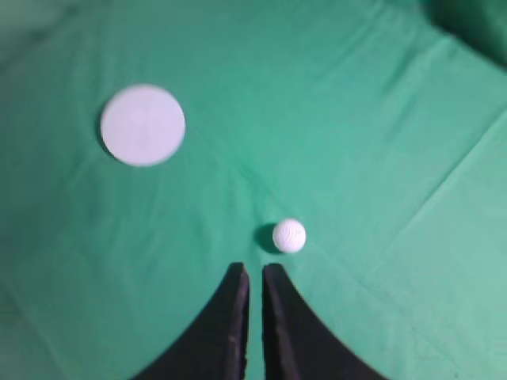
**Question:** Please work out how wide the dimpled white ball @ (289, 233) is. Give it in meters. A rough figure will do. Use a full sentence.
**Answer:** The width across the dimpled white ball @ (289, 233) works out to 0.04 m.

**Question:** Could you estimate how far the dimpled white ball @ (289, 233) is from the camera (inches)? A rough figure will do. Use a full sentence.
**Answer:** In camera coordinates, the dimpled white ball @ (289, 233) has a depth of 18 in.

